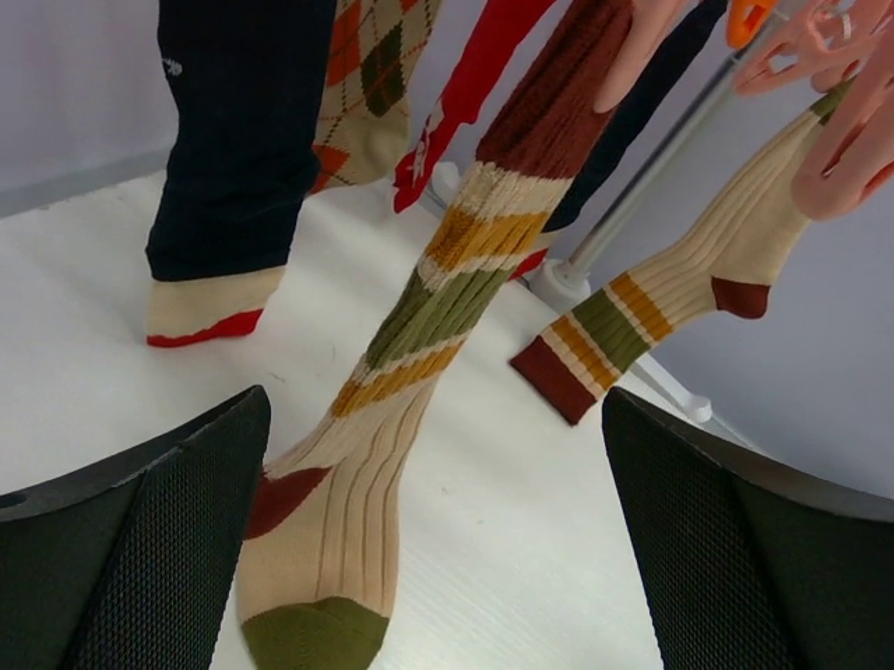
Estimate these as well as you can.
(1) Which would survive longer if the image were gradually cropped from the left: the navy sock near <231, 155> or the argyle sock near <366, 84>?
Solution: The argyle sock
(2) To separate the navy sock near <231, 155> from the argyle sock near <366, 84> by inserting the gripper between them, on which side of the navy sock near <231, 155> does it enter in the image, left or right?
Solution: Right
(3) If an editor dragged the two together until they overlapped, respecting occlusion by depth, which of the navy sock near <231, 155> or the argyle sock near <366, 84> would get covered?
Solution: The argyle sock
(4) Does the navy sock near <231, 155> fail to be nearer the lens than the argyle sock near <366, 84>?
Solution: No
